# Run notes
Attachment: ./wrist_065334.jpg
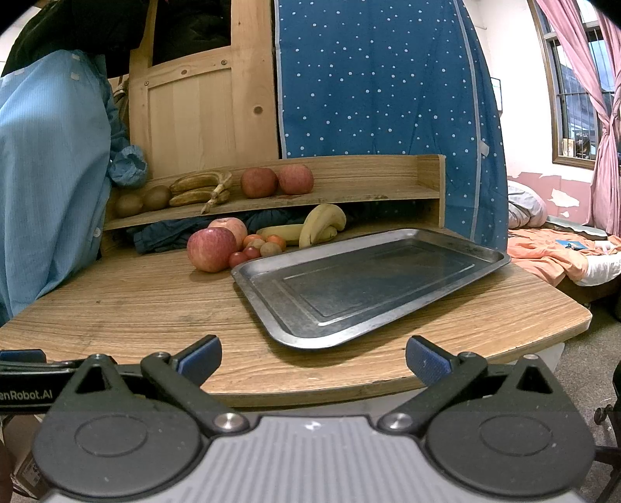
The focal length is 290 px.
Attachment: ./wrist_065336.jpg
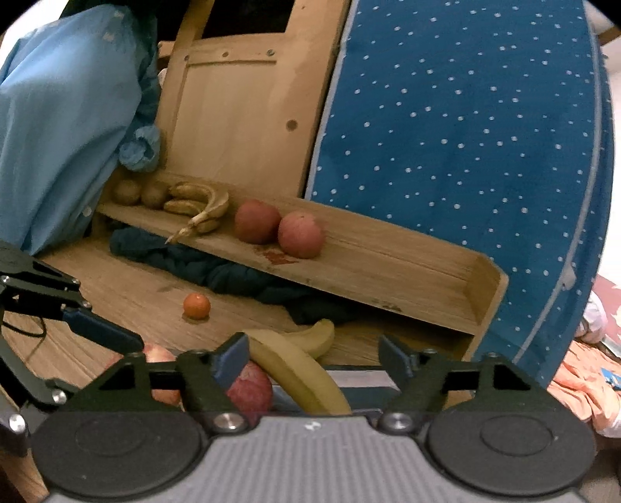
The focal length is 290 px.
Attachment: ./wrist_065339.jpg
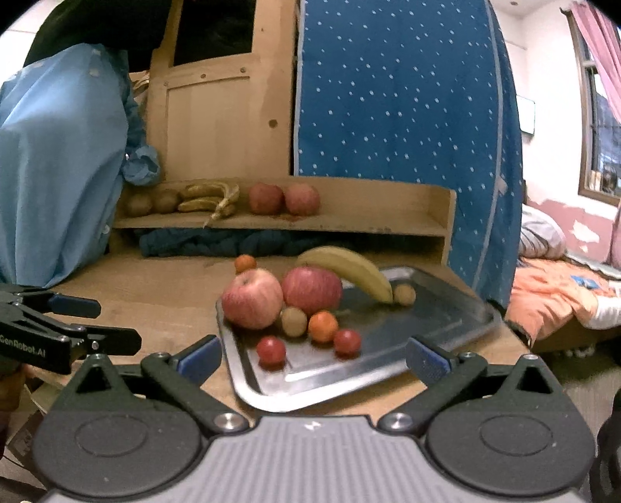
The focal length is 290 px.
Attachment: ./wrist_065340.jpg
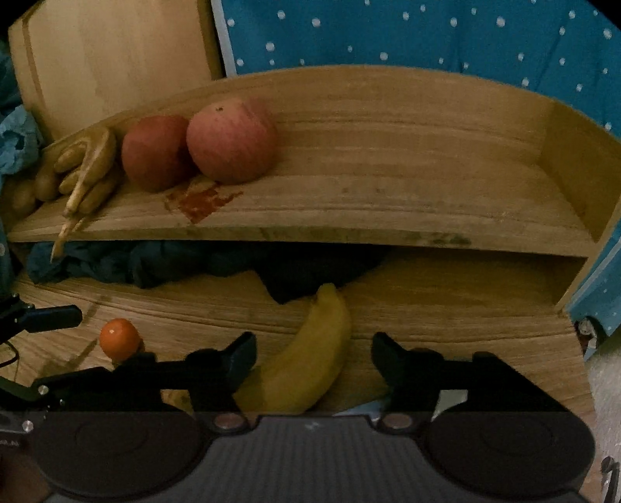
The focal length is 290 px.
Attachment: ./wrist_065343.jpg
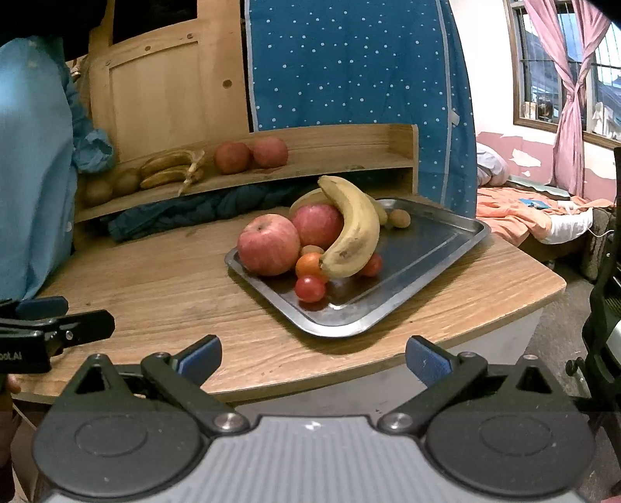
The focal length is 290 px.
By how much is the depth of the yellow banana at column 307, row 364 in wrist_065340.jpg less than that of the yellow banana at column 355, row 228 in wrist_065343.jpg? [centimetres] 11.6
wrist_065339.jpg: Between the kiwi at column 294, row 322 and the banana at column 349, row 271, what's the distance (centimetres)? 9.6
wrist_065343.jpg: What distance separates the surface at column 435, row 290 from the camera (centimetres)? 24.7
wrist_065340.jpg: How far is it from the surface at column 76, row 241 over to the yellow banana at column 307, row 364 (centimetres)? 24.1
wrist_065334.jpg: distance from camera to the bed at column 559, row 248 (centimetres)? 117.8
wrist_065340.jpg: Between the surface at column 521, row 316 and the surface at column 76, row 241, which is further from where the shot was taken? surface at column 76, row 241
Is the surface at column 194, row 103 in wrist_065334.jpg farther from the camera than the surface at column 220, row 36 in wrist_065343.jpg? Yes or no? Yes
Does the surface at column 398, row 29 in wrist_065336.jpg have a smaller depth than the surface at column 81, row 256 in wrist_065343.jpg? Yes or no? Yes
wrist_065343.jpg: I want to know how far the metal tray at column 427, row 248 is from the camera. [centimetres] 32.1
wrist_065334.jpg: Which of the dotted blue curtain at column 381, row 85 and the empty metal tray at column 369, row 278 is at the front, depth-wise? empty metal tray
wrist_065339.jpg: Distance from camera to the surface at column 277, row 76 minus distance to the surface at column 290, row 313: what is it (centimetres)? 20.1
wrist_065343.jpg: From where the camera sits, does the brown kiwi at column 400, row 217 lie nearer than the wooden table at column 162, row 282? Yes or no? No
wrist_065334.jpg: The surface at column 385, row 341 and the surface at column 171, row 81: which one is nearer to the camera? surface at column 385, row 341
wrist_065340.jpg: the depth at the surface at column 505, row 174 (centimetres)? 17.2
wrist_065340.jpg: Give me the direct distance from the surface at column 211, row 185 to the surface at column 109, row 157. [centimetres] 10.7
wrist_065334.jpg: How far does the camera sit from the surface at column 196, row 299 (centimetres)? 29.1
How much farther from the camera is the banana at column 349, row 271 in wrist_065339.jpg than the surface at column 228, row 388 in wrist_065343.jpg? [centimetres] 16.3
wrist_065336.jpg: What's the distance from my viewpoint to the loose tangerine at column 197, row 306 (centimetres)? 31.6
